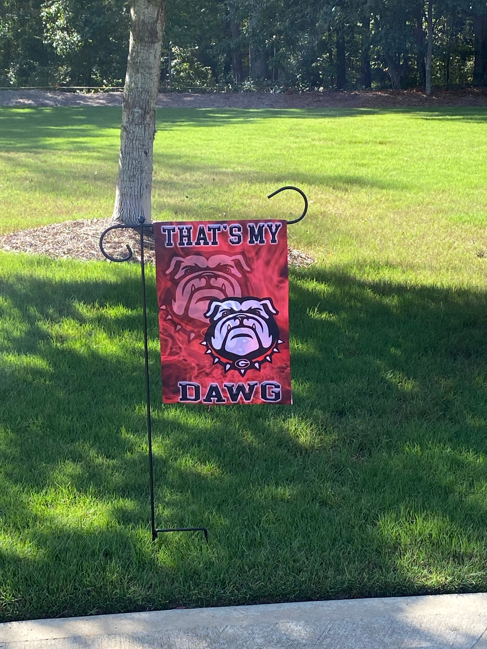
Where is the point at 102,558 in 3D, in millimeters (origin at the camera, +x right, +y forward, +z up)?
(-608, 3123, -1008)

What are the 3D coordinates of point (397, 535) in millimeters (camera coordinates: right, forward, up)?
(701, 3312, -963)

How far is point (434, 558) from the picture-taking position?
3.17 m

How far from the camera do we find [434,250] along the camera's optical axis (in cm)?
845

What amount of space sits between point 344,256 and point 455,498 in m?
4.83

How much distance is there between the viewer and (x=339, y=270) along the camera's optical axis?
24.8ft

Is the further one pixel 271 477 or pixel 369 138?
pixel 369 138

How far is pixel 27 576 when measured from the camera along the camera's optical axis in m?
3.02

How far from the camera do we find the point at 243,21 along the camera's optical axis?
43.2 m

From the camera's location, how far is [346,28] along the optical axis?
127 ft

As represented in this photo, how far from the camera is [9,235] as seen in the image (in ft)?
28.3

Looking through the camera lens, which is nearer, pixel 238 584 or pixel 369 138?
pixel 238 584

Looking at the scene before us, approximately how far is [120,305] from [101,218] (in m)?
3.09

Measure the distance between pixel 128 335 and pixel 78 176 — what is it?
8.48 m

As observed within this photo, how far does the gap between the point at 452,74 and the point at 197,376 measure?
43.6 m

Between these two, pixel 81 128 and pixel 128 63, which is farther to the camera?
pixel 81 128

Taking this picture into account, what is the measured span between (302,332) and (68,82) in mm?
42730

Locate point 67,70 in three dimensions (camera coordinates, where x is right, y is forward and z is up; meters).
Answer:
(-10.77, 44.53, 15.59)

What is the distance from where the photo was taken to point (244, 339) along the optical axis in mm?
3238

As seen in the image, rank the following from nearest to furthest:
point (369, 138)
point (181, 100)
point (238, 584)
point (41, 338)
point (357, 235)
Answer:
point (238, 584)
point (41, 338)
point (357, 235)
point (369, 138)
point (181, 100)

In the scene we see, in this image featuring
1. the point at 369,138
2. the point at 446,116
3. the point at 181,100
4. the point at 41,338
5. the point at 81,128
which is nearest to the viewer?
the point at 41,338

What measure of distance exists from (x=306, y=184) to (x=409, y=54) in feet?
94.7

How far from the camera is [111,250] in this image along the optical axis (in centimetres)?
783
